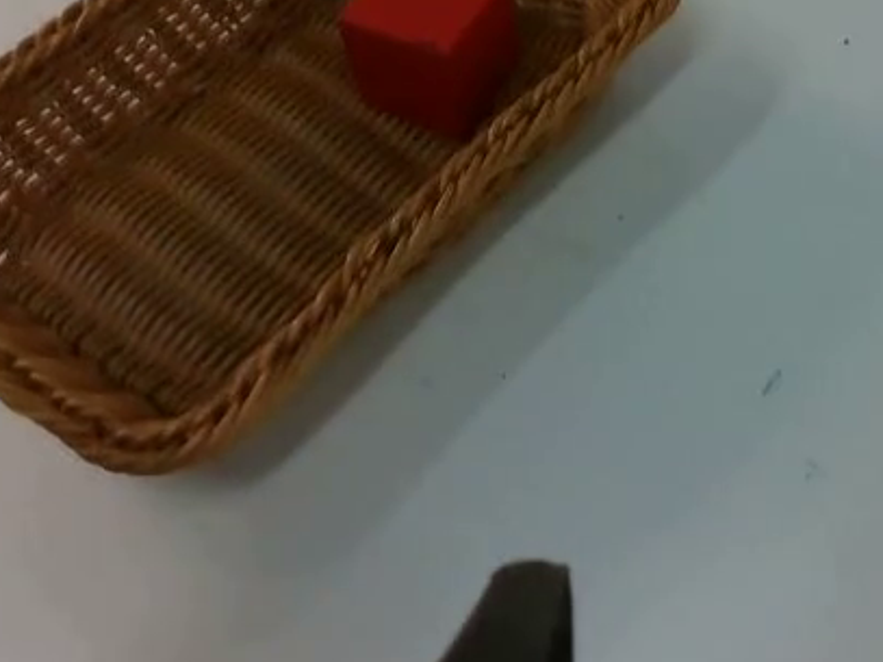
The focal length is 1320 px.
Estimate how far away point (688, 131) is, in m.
0.555
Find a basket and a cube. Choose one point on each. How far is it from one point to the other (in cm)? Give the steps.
Basket: pixel (176, 205), depth ≈ 53.2 cm
Cube: pixel (426, 24), depth ≈ 50.5 cm
Difference in the image plane ≈ 12.3 cm
Depth difference = 53.2 − 50.5 = 2.7 cm
Distance = √(difference in the image plane² + depth difference²) = √(12.3² + 2.7²) = 12.6 cm
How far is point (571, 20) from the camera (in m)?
0.573
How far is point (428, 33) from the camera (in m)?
0.502
